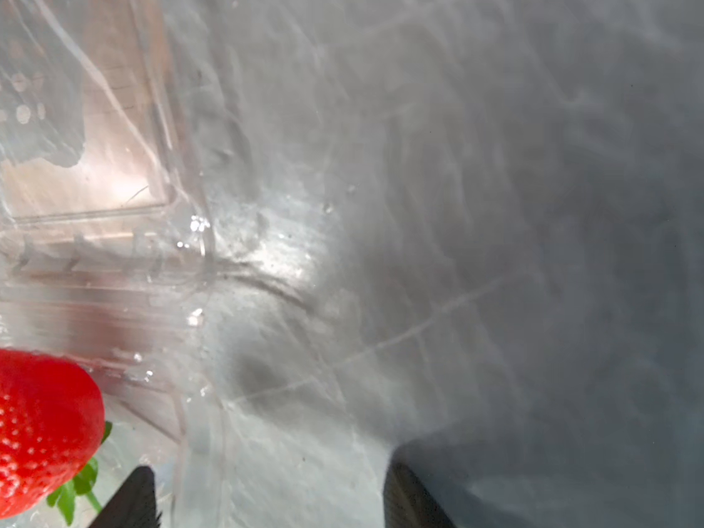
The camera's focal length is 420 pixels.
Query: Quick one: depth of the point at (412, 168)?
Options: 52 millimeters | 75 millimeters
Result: 75 millimeters
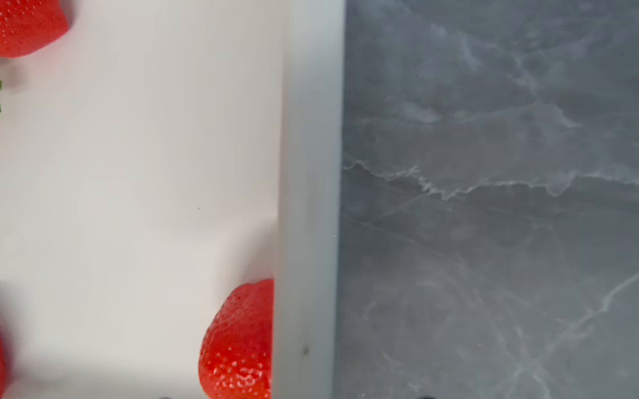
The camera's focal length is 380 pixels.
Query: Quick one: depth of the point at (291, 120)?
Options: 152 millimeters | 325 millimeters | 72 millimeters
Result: 72 millimeters
